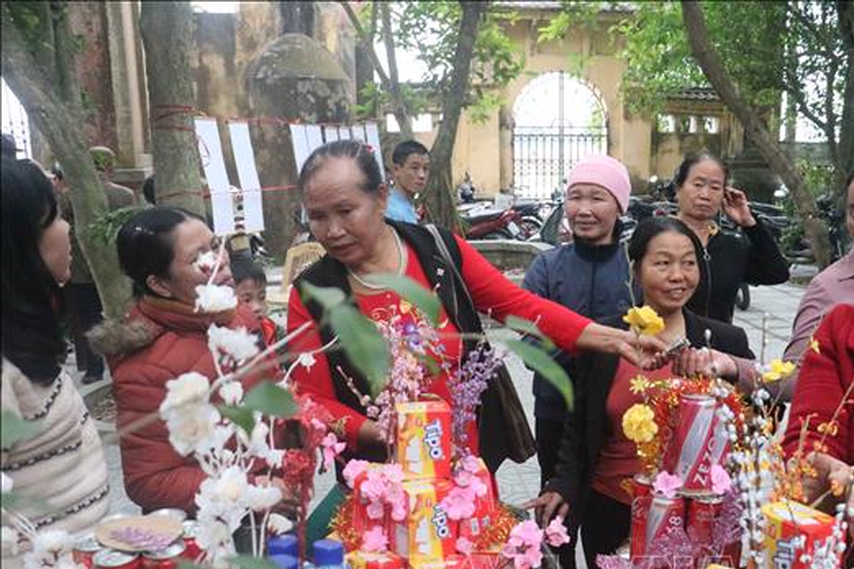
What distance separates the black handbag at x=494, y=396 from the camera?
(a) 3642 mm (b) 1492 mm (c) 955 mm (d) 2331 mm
d
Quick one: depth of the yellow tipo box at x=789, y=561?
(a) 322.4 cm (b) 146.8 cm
b
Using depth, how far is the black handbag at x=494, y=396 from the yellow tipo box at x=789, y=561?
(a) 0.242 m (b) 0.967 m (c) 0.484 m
b
